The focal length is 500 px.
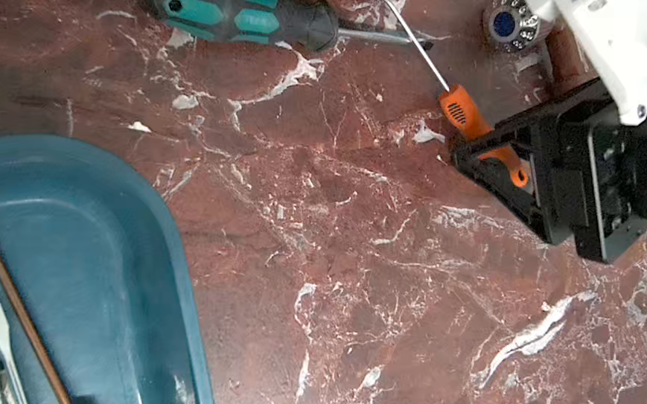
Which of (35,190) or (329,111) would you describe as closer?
(35,190)

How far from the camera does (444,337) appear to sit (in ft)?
1.077

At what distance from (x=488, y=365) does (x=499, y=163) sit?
12.6 centimetres

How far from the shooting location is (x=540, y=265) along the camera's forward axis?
374mm

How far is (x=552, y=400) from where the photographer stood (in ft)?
1.234

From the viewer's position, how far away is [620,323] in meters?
0.418

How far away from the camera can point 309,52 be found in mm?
281

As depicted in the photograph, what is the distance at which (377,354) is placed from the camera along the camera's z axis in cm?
30.3

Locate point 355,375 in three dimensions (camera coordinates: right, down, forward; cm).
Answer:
(1.6, 9.0, 29.5)

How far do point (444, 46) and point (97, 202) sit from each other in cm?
23.7

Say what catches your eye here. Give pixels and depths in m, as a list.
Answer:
- orange handle (460, 110): 0.329 m
- green-and-black screwdriver (248, 15): 0.233 m

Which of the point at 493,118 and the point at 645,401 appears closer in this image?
the point at 493,118

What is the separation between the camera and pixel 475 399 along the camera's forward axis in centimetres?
34.0

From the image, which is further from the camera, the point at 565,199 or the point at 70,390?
the point at 565,199

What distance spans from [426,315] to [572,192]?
114 mm

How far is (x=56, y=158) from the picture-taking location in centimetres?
16.3

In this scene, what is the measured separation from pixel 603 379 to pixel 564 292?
0.072 metres

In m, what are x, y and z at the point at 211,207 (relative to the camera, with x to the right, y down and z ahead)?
(-0.058, 0.002, 0.253)
